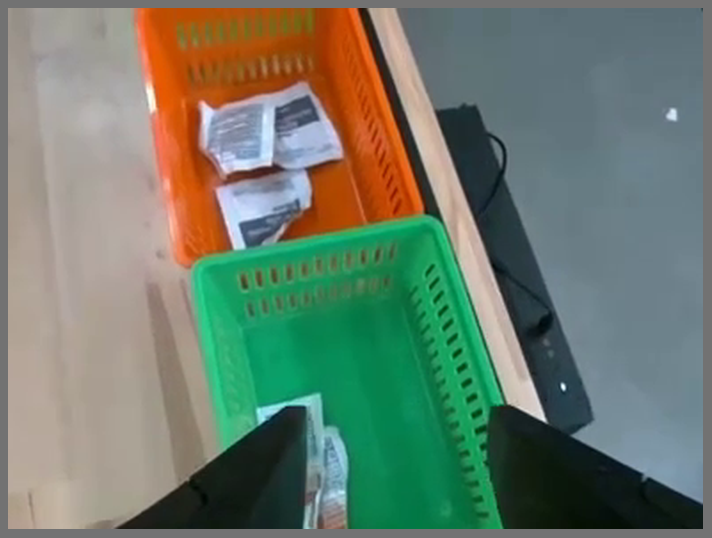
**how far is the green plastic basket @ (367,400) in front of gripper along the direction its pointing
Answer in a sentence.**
Counting only the direction the gripper points, the green plastic basket @ (367,400) is ahead of the jaw tips by 6.3 inches.

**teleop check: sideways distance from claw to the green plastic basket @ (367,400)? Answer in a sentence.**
The TCP must translate sideways to align with the green plastic basket @ (367,400), by 0.1 inches to the left.

